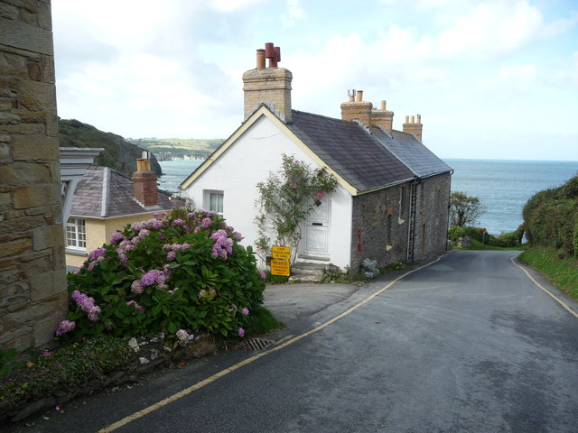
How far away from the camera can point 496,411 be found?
5980 mm

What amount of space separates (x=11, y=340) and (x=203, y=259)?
9.27 feet

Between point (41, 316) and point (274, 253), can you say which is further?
point (274, 253)

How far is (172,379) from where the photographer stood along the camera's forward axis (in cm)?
624

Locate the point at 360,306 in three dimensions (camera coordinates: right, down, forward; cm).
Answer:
(184, 230, 1166)

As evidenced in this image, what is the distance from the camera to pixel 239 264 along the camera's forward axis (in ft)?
25.8

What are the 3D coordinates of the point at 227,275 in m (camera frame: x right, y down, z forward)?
(-1.01, 0.96, 7.41)

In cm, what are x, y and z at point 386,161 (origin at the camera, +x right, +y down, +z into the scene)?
(460, -256, 2136)

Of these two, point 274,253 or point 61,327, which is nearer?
point 61,327

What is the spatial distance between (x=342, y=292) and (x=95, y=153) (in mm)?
8449

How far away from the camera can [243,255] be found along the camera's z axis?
811 centimetres

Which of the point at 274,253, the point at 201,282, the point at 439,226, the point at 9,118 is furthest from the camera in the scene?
the point at 439,226

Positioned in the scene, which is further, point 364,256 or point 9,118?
point 364,256

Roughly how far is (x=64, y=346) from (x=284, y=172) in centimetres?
1091

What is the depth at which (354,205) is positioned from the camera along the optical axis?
15242 mm

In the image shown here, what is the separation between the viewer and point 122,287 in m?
6.66

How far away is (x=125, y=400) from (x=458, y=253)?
104 feet

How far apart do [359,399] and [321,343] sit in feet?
7.20

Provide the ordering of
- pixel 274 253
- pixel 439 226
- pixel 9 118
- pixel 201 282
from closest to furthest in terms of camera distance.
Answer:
pixel 9 118 → pixel 201 282 → pixel 274 253 → pixel 439 226

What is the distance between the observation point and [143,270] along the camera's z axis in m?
6.91

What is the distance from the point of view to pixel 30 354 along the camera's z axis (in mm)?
5496

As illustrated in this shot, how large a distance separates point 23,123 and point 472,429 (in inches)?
255

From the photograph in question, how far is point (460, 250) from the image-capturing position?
4084 centimetres
